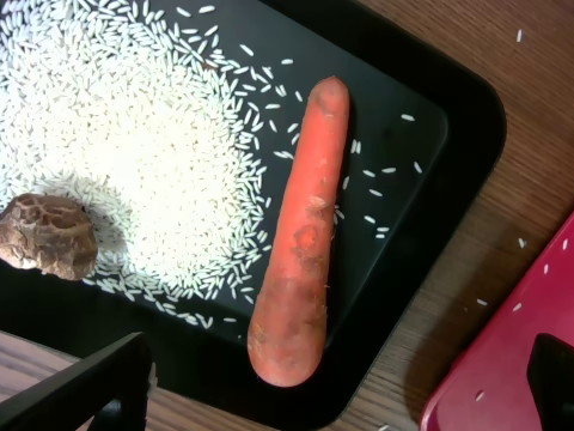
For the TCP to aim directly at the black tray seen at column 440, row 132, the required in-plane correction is 5.0 cm right and 2.4 cm up.
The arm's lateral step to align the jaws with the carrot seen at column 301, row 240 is 1.9 cm left.
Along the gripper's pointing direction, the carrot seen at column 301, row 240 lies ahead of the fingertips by 8.8 cm.
